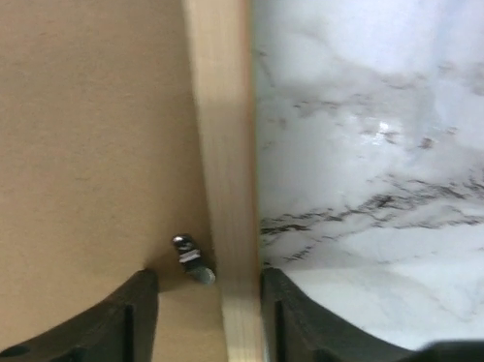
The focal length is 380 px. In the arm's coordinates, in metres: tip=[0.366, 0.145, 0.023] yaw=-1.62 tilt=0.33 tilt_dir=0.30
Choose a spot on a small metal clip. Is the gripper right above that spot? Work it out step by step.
Small metal clip: at (189, 254)
Spot straight below the gripper: (211, 271)
Error right in the image ≈ -0.008 m
Error up in the image ≈ 0.007 m
Image right, in the arm's axes = (cos(yaw), sin(yaw)) = (cos(-1.62), sin(-1.62)) = (-0.049, -0.999)
Image up, in the arm's axes = (-sin(yaw), cos(yaw)) = (0.999, -0.049)
Move = error right × image right + error up × image up = -0.008 × (-0.049, -0.999) + 0.007 × (0.999, -0.049) = (0.007, 0.008) m
Goal = tip + move = (0.366, 0.145) + (0.007, 0.008) = (0.373, 0.153) m
Distance to move = √(0.007² + 0.008²) = 0.011 m
Lined up (within 0.02 m)? 0.011 < 0.02, so yes
